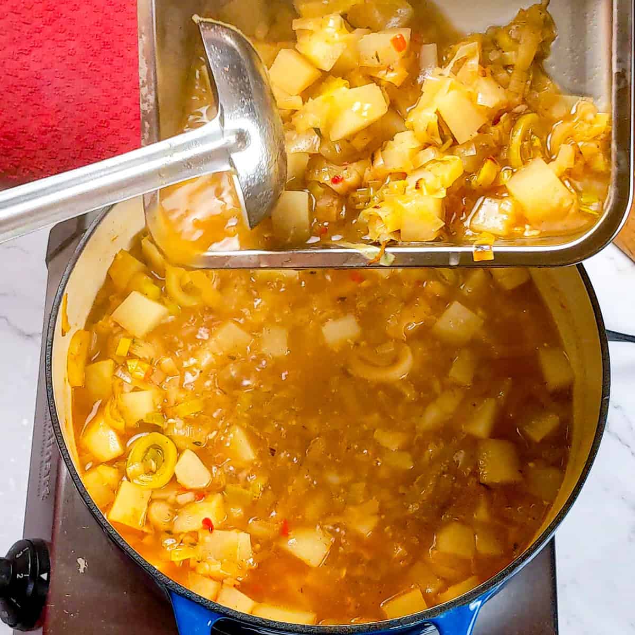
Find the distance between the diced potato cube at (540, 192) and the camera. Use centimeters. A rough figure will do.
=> Maybe 50 centimeters.
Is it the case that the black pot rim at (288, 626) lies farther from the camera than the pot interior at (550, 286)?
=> No.
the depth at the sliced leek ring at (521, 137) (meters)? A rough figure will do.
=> Around 0.51 meters.
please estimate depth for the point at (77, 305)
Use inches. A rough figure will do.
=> I'd say 23 inches.
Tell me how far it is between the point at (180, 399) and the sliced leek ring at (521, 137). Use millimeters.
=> About 207 millimeters.
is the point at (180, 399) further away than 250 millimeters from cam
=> Yes.
